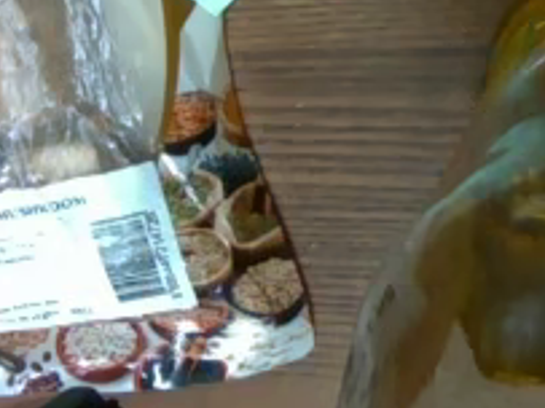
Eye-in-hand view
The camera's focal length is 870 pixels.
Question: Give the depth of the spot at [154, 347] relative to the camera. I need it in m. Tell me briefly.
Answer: The spot at [154, 347] sits about 0.236 metres away.

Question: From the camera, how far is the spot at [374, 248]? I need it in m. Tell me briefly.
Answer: Estimated at 0.224 metres.

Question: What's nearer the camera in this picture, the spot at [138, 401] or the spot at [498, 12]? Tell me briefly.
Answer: The closer one is the spot at [498, 12].

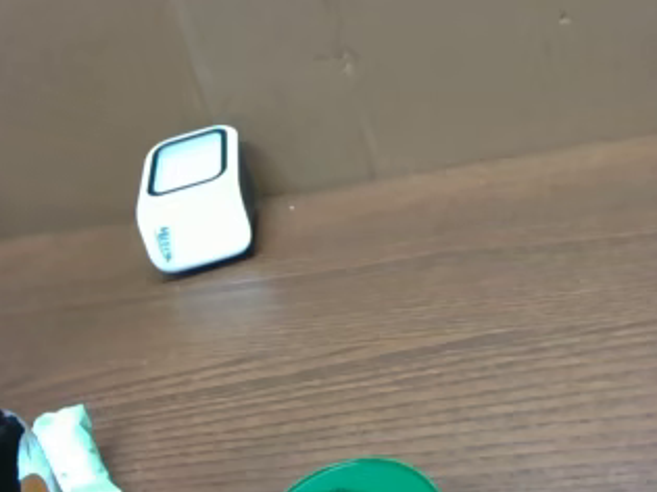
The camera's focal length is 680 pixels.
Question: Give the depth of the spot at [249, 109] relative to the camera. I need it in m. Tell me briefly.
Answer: The spot at [249, 109] sits about 0.657 metres away.

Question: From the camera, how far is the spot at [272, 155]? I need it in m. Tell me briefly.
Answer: Estimated at 0.677 metres.

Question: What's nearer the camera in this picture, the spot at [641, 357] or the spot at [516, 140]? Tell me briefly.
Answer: The closer one is the spot at [641, 357].

